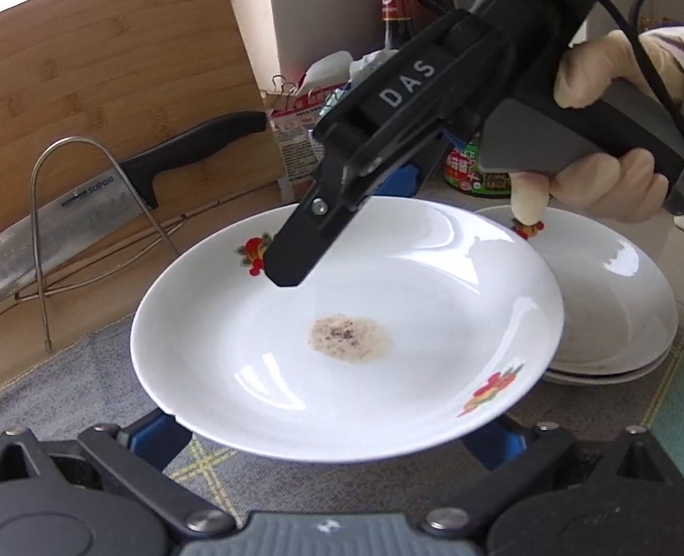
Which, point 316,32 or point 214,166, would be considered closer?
point 214,166

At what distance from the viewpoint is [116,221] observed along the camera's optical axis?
28.6 cm

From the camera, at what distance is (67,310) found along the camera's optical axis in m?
0.310

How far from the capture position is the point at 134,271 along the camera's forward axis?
1.154 ft

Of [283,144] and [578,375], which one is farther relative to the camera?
[283,144]

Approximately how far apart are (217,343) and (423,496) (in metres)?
0.121

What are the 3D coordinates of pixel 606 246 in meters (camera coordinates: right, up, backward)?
(0.215, 0.029, -0.282)

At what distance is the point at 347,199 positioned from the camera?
0.126 m

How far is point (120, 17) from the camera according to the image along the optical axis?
26.5 centimetres

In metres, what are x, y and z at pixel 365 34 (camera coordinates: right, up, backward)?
(0.032, 0.310, -0.454)

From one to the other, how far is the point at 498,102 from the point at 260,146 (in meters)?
0.248

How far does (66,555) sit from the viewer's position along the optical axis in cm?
3.9

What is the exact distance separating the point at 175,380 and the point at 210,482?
0.083 m

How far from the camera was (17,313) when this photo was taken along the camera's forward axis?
12.43 inches

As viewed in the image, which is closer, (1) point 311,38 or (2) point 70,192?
(2) point 70,192

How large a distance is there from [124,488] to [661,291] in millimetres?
319

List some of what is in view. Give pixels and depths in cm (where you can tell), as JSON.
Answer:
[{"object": "can", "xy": [476, 176]}, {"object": "white deep plate", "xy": [344, 362], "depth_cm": 16.8}]

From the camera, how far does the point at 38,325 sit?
0.977ft
